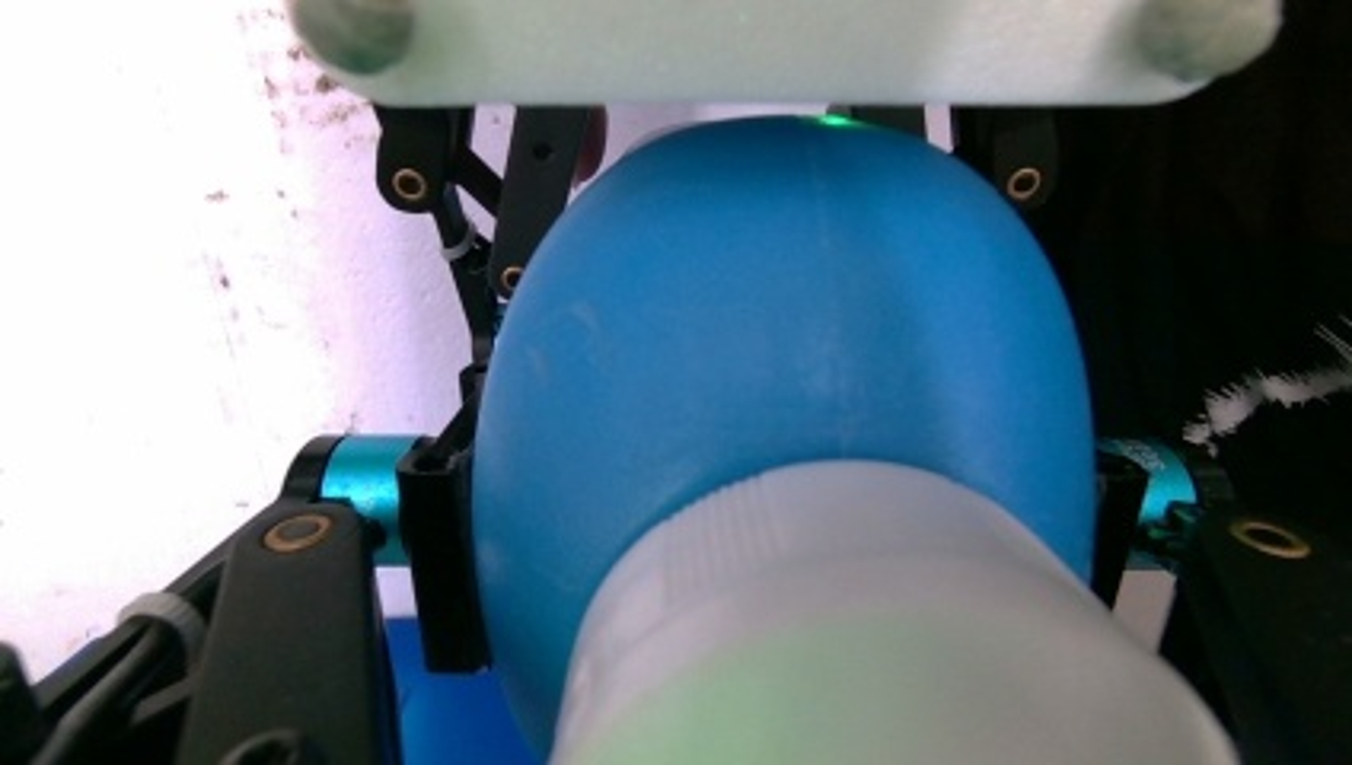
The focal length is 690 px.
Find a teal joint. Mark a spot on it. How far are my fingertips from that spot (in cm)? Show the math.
Where the fingertips would meet: pixel (739, 421), depth ≈ 11.2 cm
Teal joint: pixel (365, 460), depth ≈ 10.0 cm
Ahead = object depth − fingertip depth = 10.0 − 11.2 = -1.2 cm
Right of the fingertips ≈ -5.5 cm
Down from the fingertips ≈ 0.5 cm
Distance = √(ahead² + right² + down²) = √((-1.2)² + (-5.5)² + 0.5²) = 5.7 cm
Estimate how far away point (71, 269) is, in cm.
26.0
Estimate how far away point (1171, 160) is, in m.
0.32
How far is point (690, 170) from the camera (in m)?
0.08
